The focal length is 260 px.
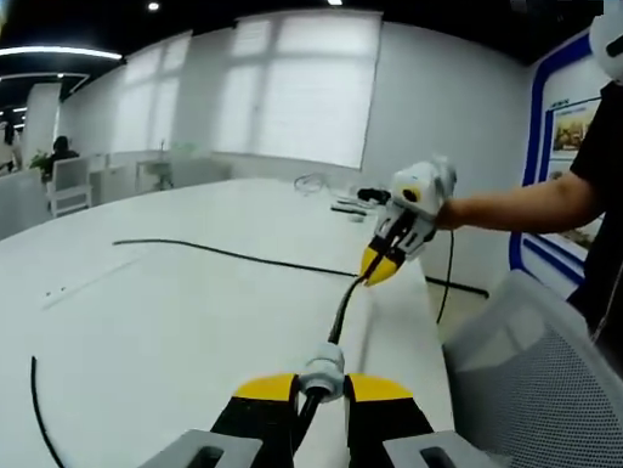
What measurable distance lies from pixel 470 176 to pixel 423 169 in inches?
89.03

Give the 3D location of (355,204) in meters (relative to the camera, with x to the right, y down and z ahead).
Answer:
(0.231, -0.157, 1.350)

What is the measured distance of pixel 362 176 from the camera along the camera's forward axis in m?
2.381

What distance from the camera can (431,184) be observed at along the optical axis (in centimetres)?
30.1

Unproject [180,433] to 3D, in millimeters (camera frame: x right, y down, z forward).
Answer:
(-119, 170, 153)

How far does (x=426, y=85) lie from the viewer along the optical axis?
198.8 cm

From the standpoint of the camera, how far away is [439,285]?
237.3 cm

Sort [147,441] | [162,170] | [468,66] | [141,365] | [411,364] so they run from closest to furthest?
[147,441] < [141,365] < [411,364] < [468,66] < [162,170]

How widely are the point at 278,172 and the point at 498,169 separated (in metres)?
2.222

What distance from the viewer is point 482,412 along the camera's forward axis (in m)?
0.185

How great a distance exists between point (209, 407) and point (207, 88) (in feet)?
10.858

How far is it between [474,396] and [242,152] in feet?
9.319

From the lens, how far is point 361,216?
1.074 meters

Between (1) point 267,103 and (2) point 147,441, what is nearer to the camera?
(2) point 147,441

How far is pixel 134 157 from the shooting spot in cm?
310.3

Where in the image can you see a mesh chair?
[547,390]

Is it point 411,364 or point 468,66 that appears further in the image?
point 468,66

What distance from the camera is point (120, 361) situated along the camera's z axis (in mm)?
208

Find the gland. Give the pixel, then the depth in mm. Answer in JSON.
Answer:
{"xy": [322, 370], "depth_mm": 107}
